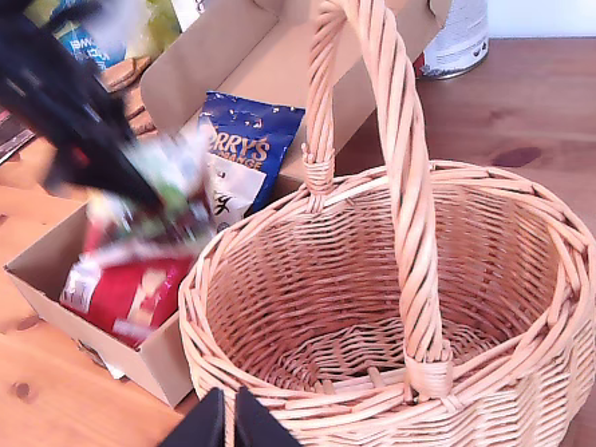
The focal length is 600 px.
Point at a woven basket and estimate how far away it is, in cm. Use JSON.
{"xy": [505, 398], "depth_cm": 26.2}
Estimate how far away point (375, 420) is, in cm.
26.3
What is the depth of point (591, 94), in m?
0.56
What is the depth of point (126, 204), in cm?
45.8
